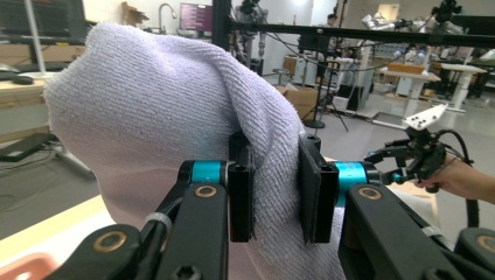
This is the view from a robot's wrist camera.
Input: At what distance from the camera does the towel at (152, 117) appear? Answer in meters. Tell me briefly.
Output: Maybe 0.095 m.
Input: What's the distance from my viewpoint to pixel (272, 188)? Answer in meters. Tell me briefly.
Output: 0.089 m.
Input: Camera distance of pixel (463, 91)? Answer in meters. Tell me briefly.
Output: 4.117 m, roughly.
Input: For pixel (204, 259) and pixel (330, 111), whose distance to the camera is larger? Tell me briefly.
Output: The farther one is pixel (330, 111).
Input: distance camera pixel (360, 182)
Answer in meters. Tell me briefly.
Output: Close to 0.080 m.
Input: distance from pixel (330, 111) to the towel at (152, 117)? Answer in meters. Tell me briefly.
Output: Roughly 3.601 m.
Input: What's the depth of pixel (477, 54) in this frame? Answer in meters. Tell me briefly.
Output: Around 4.524 m.
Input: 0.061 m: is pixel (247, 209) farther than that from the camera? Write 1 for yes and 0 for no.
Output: 1
